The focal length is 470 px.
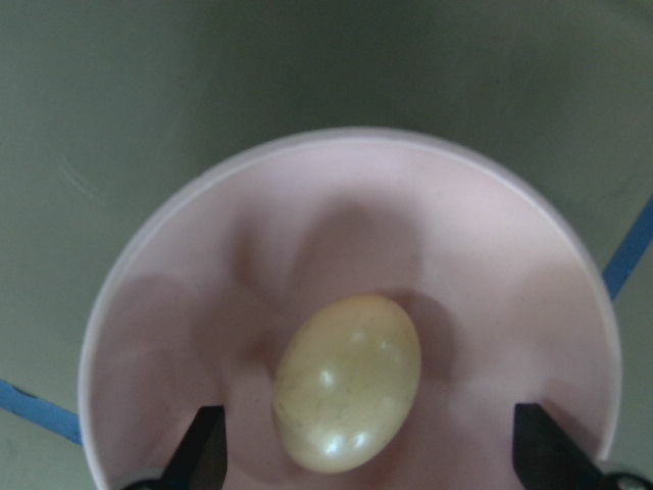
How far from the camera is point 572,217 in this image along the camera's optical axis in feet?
0.561

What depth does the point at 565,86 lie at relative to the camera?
0.164 metres

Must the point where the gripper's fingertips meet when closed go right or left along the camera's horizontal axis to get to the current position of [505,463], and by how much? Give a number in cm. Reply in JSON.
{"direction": "right", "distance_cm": 4.2}

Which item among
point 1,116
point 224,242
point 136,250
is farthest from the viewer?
point 1,116

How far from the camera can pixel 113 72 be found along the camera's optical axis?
6.04 inches

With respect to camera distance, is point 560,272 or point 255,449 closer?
point 560,272

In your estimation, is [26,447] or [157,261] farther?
[26,447]

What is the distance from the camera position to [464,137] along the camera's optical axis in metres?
0.164

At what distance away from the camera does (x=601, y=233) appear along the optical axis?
0.173 m

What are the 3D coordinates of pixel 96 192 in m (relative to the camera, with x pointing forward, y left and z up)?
(0.159, 0.079, 0.017)

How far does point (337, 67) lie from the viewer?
158mm

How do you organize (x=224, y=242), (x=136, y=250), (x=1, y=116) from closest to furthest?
(x=136, y=250) < (x=224, y=242) < (x=1, y=116)

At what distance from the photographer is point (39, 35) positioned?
15.0 cm

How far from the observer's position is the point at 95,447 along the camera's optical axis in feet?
0.374

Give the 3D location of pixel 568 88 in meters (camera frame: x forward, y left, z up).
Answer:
(0.164, -0.083, 0.054)

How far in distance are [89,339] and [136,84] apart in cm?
8.7

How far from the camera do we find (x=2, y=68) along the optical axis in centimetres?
15.1

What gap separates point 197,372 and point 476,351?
93mm

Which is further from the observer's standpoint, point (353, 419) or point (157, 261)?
point (353, 419)

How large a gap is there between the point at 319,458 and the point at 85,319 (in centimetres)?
9.4

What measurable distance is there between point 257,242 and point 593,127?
124 mm

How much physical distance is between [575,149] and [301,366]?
12.2 cm

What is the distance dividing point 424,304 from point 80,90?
13.6 centimetres

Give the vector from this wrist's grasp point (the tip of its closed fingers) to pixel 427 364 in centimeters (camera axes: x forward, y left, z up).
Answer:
(0.9, -2.3, 1.5)

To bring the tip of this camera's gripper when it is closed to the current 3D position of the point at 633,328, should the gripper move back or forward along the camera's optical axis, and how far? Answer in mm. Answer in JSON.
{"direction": "forward", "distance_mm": 19}

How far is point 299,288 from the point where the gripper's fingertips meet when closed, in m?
0.049

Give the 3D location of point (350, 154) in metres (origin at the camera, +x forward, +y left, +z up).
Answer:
(0.113, -0.005, 0.021)
